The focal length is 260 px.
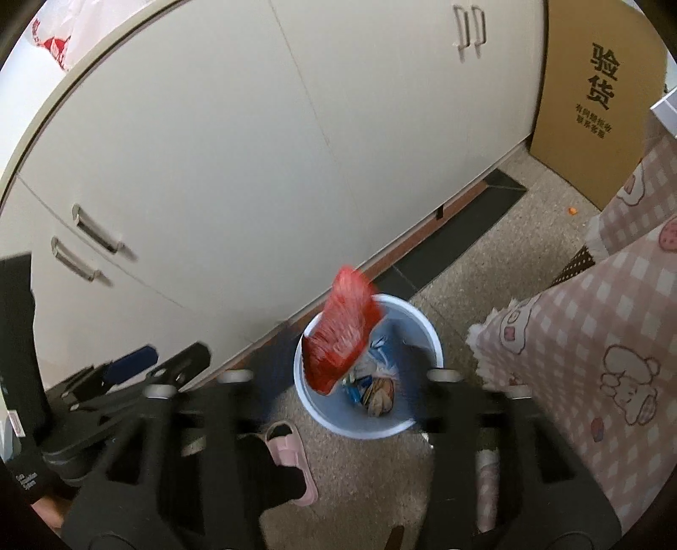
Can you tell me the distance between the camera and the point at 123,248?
0.281 metres

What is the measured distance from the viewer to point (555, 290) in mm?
162

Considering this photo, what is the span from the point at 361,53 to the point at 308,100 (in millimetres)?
109

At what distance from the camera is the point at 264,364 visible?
94 mm

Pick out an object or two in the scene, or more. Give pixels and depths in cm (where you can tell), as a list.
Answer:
- red snack bag (343, 334)
- pink checked tablecloth (593, 360)
- pink slipper (292, 449): 51.5 cm
- bin (406, 423)

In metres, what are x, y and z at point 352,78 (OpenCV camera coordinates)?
(0.018, -0.266, 0.313)

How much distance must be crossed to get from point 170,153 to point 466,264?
0.730 meters

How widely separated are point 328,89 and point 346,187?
193 millimetres

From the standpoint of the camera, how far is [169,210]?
0.980ft

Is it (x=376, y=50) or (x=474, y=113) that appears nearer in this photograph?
(x=376, y=50)

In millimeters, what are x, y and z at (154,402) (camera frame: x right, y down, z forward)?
(-62, 47, 61)

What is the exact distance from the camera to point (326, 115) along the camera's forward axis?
341 millimetres

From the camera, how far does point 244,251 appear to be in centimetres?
43.4

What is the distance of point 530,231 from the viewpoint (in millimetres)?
668

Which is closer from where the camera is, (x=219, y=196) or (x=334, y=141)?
(x=219, y=196)

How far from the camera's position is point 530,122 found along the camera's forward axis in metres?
0.711

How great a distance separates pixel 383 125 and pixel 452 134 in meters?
0.226

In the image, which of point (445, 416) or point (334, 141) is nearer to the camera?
point (445, 416)
